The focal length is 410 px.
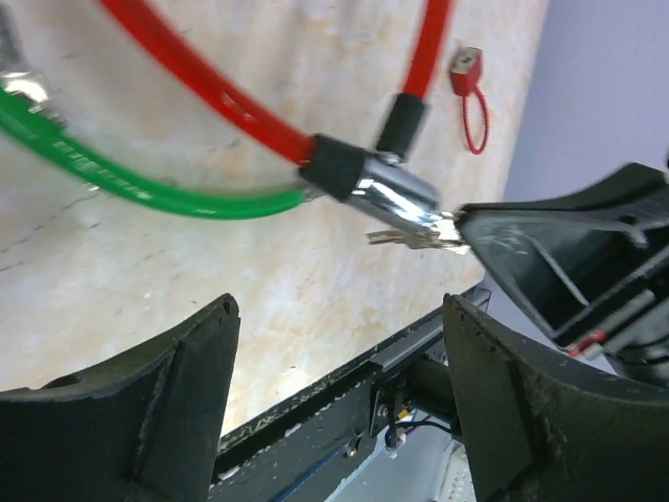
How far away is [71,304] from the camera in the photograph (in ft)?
0.546

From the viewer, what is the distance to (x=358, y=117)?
290 millimetres

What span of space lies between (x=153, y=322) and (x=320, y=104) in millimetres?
160

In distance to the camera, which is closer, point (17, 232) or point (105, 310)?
point (17, 232)

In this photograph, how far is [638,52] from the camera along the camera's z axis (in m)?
0.573

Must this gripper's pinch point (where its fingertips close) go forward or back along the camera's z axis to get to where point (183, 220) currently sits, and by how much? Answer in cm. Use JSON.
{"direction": "forward", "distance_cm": 5.0}

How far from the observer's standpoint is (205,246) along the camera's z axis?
0.214 meters

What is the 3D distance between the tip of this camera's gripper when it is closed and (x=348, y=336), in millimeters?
225

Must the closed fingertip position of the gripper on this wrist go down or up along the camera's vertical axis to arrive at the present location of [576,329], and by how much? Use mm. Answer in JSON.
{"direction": "down", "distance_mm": 20}

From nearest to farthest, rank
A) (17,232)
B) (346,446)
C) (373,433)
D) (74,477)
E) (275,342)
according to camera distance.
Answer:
(74,477) < (17,232) < (275,342) < (346,446) < (373,433)

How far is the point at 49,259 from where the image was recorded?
156 mm

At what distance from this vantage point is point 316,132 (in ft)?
0.848

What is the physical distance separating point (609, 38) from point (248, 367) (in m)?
0.678

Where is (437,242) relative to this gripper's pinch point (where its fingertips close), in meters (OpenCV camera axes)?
(0.045, -0.024, 0.044)

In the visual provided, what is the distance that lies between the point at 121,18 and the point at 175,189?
6.7cm

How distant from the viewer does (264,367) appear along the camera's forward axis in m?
0.281

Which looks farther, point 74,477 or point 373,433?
point 373,433

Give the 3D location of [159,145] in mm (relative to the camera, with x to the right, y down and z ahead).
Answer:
(-79, -46, 178)

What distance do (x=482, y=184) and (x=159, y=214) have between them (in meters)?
0.471

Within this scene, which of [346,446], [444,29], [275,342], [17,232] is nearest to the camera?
[17,232]

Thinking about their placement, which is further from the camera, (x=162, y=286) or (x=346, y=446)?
(x=346, y=446)

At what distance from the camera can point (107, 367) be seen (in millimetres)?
84

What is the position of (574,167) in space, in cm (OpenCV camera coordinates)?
(36.9, -13.2, 63.6)

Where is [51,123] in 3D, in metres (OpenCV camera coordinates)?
(-0.096, -0.043, 0.135)

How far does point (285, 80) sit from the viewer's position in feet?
0.743

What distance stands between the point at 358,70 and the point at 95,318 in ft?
0.710

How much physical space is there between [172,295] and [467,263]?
483mm
